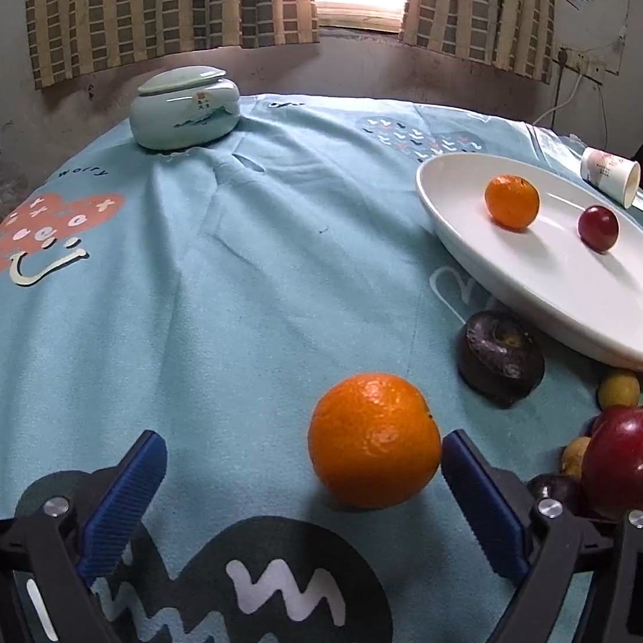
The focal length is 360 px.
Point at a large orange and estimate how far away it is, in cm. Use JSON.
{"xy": [373, 441], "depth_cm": 9.4}
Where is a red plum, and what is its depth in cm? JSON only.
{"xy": [598, 228], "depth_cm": 21.5}
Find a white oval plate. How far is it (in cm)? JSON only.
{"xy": [594, 307], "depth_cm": 18.0}
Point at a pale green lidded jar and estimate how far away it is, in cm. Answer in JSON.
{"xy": [184, 115], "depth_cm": 32.0}
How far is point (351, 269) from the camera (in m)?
0.204
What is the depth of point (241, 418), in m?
0.140
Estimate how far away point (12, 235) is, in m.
0.234
